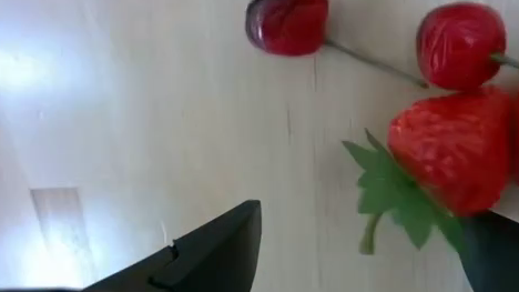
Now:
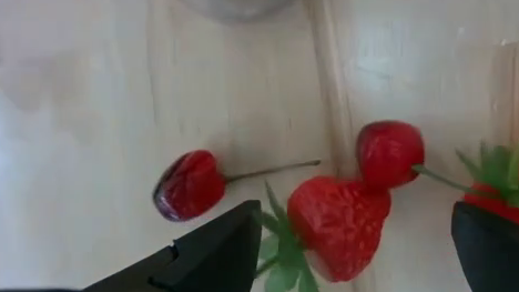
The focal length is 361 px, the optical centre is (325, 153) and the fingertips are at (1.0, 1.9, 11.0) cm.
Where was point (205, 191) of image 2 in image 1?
[305, 36]
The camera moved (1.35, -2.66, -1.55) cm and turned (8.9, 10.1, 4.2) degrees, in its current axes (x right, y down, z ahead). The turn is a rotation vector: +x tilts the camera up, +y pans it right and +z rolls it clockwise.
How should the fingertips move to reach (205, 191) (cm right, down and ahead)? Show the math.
Same point in image 1: (305, 36)
Lens distortion: small
Without the rotation = (305, 36) rotated by (-8.9, -10.1, -4.2) degrees = (235, 97)
Parallax in y = 97 - 191 = -94 px
Pixels from centre = 97 - 153 = -56 px
Depth = (focal length * move down - pixels from centre * move ahead) / parallax = (361 * (-2.66) - (-56) * (-1.55)) / (-94) = (-960.26 - 86.8) / (-94) = -1047.06 / (-94) = 11.1 cm
Right of the camera = (x - centre x) * depth / focal length = (205 - 325) * 11.1 / 361 = -3.7 cm
Down from the camera = (y - centre y) * depth / focal length = (191 - 153) * 11.1 / 361 = 1.2 cm
Offset = (right, down, depth) - fingertips = (-3.7, 1.2, 11.1) - (1.0, 1.9, 11.0) = (-4.7, -0.7, 0.1) cm
Would closing now pinch that exact spot? maybe
